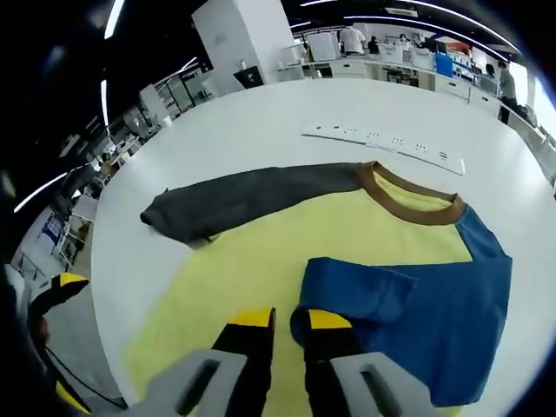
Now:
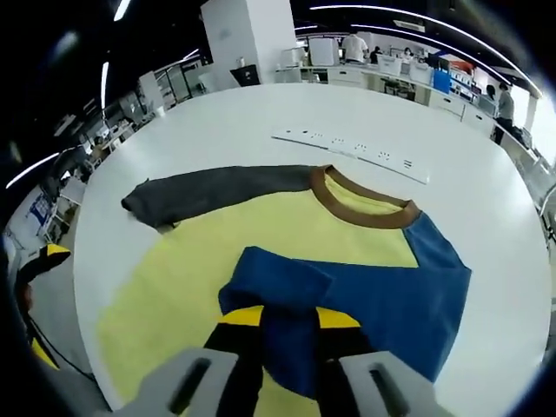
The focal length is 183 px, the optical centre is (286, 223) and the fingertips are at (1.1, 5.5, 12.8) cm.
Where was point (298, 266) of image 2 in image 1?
[379, 272]
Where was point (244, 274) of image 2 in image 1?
[318, 288]
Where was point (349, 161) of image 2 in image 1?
[388, 155]
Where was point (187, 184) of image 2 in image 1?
[212, 191]
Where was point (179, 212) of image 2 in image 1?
[213, 223]
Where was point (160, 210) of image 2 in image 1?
[187, 222]
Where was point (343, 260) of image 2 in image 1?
[409, 261]
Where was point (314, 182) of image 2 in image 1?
[363, 181]
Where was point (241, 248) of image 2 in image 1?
[302, 260]
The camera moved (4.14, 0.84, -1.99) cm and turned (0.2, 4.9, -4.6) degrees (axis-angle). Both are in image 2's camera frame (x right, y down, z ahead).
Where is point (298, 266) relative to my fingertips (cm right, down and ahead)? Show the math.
In image 1: (379, 272)
Lens distortion: too large to triangulate
Depth ~ 13.9 cm
Right of the camera = (x - centre x) * depth / focal length = (298 - 286) * 13.9 / 183 = 0.9 cm
Down from the camera = (y - centre y) * depth / focal length = (266 - 223) * 13.9 / 183 = 3.3 cm
From the fingertips = (right, down, depth) - fingertips = (0.9, 3.3, 13.9) - (1.1, 5.5, 12.8) = (-0.2, -2.2, 1.1) cm
Between the fingers? no
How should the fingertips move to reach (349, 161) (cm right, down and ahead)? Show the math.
In image 1: (388, 155)
Lens distortion: too large to triangulate
Depth ~ 25.8 cm
Right of the camera ~ 9.7 cm
Down from the camera ~ -9.6 cm
From the fingertips = (right, down, depth) - fingertips = (9.7, -9.6, 25.8) - (1.1, 5.5, 12.8) = (8.6, -15.1, 13.0) cm
Between the fingers? no
